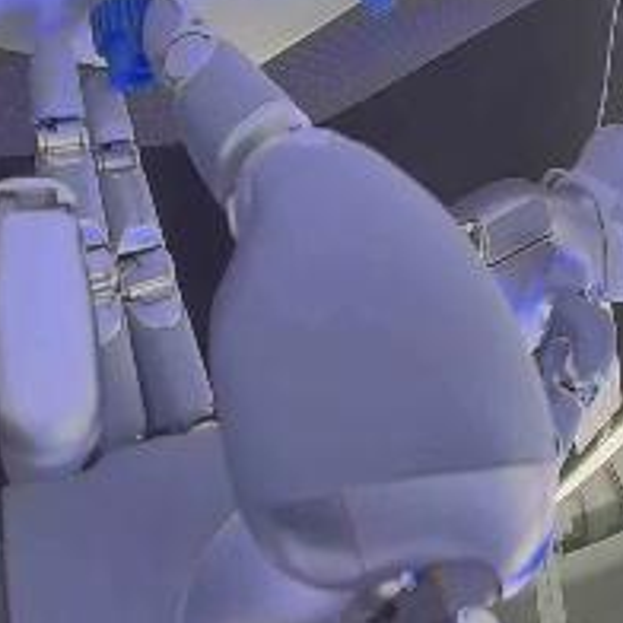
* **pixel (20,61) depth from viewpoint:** 12.7 cm
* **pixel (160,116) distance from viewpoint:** 25.4 cm
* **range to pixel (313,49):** 27.7 cm
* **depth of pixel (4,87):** 13.3 cm
